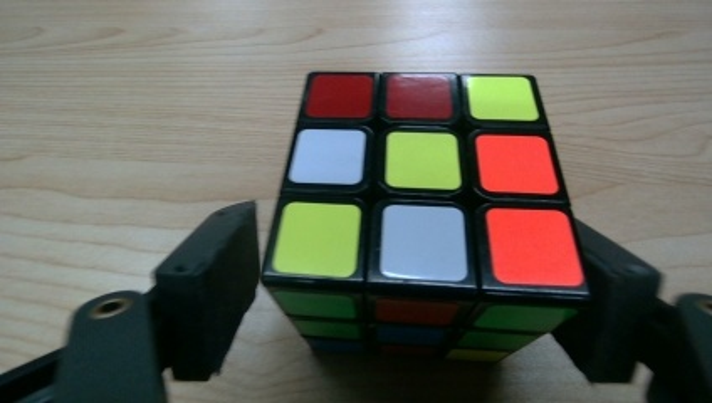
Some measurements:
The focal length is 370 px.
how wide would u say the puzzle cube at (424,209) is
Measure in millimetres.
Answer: Approximately 48 mm
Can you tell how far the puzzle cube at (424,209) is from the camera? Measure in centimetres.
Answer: Approximately 6.0 cm
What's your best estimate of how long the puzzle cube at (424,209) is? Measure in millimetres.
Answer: Approximately 70 mm
